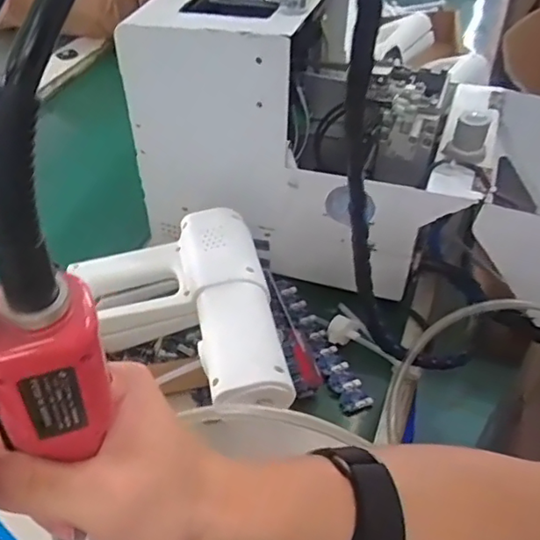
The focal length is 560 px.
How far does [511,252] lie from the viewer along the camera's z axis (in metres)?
0.550

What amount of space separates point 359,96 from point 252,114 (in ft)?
0.758

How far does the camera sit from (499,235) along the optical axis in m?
0.542

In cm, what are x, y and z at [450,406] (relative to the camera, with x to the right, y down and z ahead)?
(41.2, 32.4, 136.5)

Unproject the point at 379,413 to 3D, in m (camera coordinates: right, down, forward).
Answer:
(0.100, 0.136, 0.540)

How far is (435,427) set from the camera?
1370mm

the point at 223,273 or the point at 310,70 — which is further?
the point at 310,70

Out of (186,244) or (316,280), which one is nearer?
(186,244)

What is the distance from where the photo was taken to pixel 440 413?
136.8 cm

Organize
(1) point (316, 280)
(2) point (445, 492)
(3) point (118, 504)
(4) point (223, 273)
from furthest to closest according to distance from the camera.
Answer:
(1) point (316, 280), (4) point (223, 273), (2) point (445, 492), (3) point (118, 504)

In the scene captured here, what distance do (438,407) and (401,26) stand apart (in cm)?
84.8

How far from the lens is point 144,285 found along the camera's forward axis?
54.1 cm

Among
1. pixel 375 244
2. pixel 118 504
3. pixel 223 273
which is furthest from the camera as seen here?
pixel 375 244

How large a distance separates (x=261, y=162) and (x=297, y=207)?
6.0cm

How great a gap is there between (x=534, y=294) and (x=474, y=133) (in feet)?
0.526

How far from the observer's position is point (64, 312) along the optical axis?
166mm

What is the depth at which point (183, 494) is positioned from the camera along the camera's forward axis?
0.227 metres

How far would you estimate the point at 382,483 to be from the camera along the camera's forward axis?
0.946ft

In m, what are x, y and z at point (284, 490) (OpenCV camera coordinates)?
(0.006, 0.104, 0.263)

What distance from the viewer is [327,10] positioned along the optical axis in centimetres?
66.1

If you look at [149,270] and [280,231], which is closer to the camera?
[149,270]

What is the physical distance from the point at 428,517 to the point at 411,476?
2.3cm

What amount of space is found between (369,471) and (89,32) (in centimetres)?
118.1
